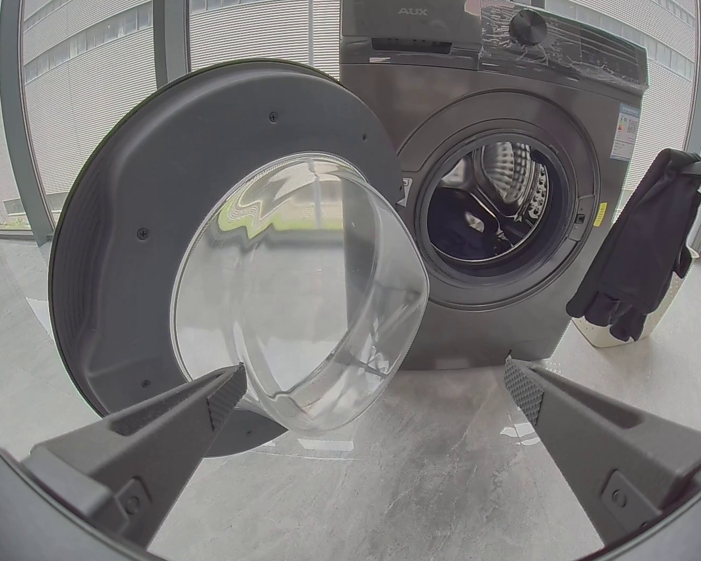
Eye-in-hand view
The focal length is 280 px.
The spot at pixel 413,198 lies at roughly 18.2 inches from the camera.
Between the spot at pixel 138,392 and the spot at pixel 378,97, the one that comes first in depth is the spot at pixel 138,392.
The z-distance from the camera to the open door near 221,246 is 7.9 inches.
